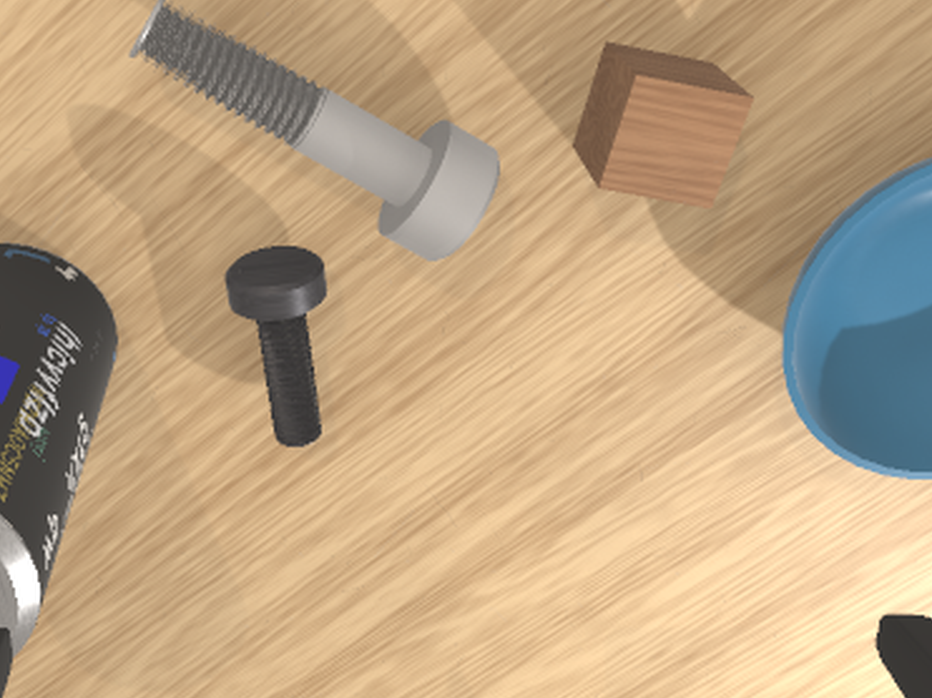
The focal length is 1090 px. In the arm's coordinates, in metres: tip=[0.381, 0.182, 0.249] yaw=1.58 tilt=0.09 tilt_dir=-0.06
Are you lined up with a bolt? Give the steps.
Bolt: pixel (337, 134)
Spot straight below the gripper: (359, 56)
Offset right in the image ≈ -0.007 m
Offset up in the image ≈ -0.014 m
Image right, in the arm's axes = (cos(yaw), sin(yaw)) = (cos(1.58), sin(1.58)) = (-0.009, 1.000)
Image up, in the arm's axes = (-sin(yaw), cos(yaw)) = (-1.000, -0.009)
Move = offset right × image right + offset up × image up = -0.007 × (-0.009, 1.000) + (-0.014) × (-1.000, -0.009) = (0.014, -0.007) m
Goal = tip + move = (0.381, 0.182) + (0.014, -0.007) = (0.395, 0.175) m
Length of the move = √(0.014² + (-0.007)²) = 0.016 m
Lined up (within 0.02 m)? 0.016 < 0.02, so yes
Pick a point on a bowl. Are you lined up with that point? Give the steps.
Bowl: pixel (920, 320)
Spot straight below the gripper: (359, 56)
Offset right in the image ≈ 0.184 m
Offset up in the image ≈ -0.088 m
Image right, in the arm's axes = (cos(yaw), sin(yaw)) = (cos(1.58), sin(1.58)) = (-0.009, 1.000)
Image up, in the arm's axes = (-sin(yaw), cos(yaw)) = (-1.000, -0.009)
Move = offset right × image right + offset up × image up = 0.184 × (-0.009, 1.000) + (-0.088) × (-1.000, -0.009) = (0.086, 0.185) m
Goal = tip + move = (0.381, 0.182) + (0.086, 0.185) = (0.467, 0.367) m
Length of the move = √(0.086² + 0.185²) = 0.204 m
Lined up (within 0.02 m)? 0.204 ≥ 0.02, so no
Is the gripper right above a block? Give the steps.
Block: pixel (659, 126)
Spot straight below the gripper: (359, 56)
Offset right in the image ≈ 0.080 m
Offset up in the image ≈ -0.011 m
Image right, in the arm's axes = (cos(yaw), sin(yaw)) = (cos(1.58), sin(1.58)) = (-0.009, 1.000)
Image up, in the arm's axes = (-sin(yaw), cos(yaw)) = (-1.000, -0.009)
Move = offset right × image right + offset up × image up = 0.080 × (-0.009, 1.000) + (-0.011) × (-1.000, -0.009) = (0.010, 0.080) m
Goal = tip + move = (0.381, 0.182) + (0.010, 0.080) = (0.391, 0.262) m
Length of the move = √(0.010² + 0.080²) = 0.081 m
Lined up (within 0.02 m)? 0.081 ≥ 0.02, so no
